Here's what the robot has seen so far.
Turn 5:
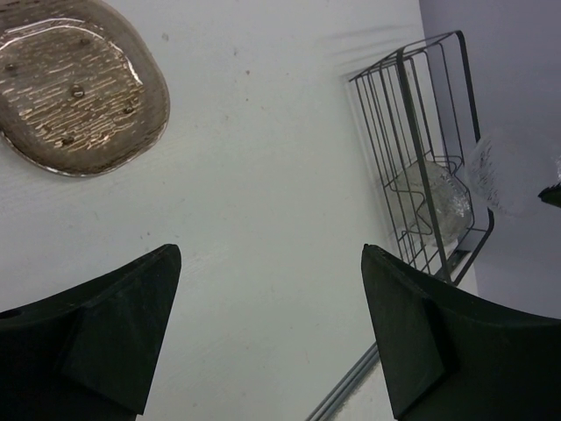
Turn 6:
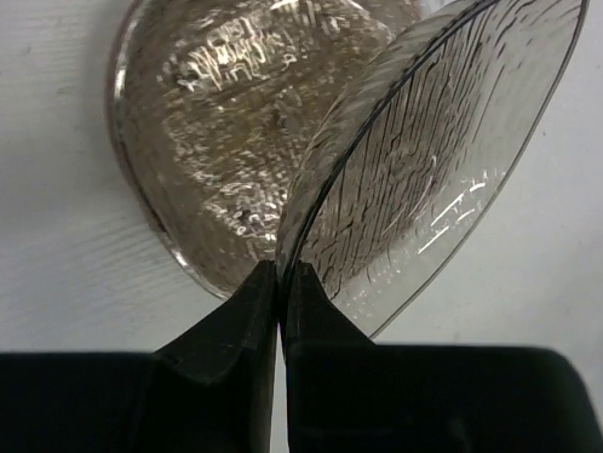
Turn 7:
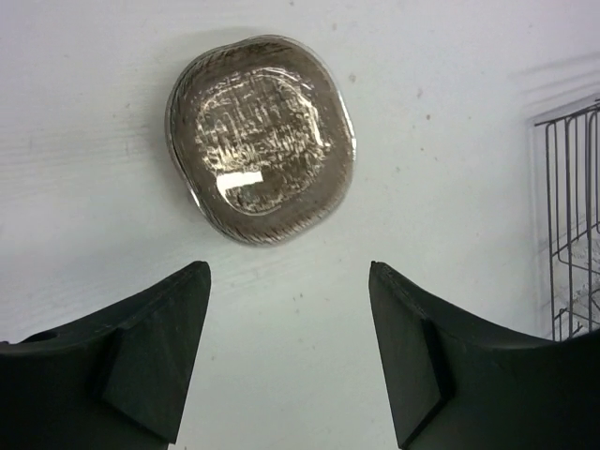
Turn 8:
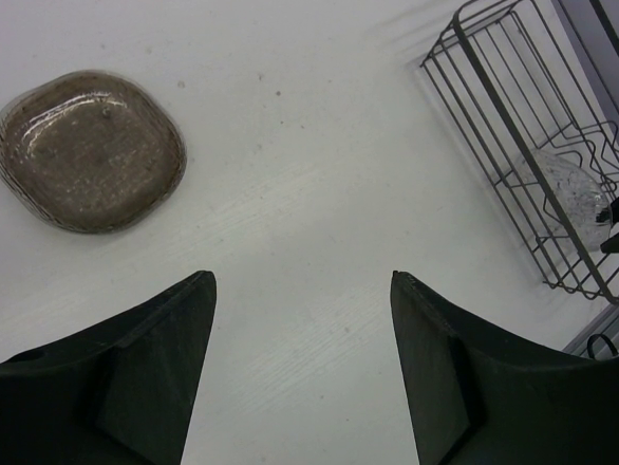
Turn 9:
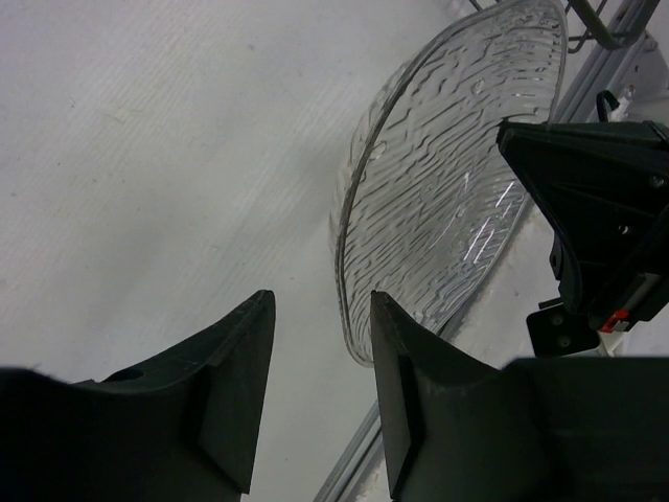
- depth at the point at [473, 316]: 0.418 m
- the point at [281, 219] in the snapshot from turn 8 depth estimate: 0.458 m
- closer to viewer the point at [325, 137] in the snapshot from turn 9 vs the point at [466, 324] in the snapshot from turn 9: the point at [325, 137] in the snapshot from turn 9
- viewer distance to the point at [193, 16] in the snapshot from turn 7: 0.258 m
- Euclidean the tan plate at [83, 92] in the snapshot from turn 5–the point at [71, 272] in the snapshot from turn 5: 0.157 m
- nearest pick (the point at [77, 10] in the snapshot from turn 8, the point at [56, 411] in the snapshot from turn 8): the point at [56, 411] in the snapshot from turn 8
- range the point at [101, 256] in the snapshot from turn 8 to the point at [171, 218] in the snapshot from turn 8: 0.073 m
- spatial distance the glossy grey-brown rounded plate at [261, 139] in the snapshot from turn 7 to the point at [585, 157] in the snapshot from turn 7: 0.556 m
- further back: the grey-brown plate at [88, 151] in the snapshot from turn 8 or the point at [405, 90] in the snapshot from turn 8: the point at [405, 90] in the snapshot from turn 8
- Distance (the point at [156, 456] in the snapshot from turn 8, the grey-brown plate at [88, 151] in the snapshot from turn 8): 0.358 m
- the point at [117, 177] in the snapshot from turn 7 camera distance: 0.250 m
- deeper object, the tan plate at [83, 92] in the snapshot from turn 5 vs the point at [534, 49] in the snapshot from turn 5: the point at [534, 49] in the snapshot from turn 5
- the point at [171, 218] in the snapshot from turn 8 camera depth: 0.418 m
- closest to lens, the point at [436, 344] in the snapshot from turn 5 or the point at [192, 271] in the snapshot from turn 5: the point at [436, 344] in the snapshot from turn 5
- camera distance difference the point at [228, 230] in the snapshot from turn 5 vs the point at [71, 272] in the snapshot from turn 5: 0.109 m
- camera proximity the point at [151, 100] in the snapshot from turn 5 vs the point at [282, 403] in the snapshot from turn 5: the point at [151, 100] in the snapshot from turn 5
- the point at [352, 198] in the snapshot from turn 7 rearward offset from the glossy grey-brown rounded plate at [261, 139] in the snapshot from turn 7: 0.071 m
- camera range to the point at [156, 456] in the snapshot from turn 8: 0.097 m
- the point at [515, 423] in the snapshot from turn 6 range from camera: 0.031 m
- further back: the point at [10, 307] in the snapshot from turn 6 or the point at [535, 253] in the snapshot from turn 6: the point at [535, 253] in the snapshot from turn 6
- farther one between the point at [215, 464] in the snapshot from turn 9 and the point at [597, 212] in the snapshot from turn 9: the point at [597, 212] in the snapshot from turn 9
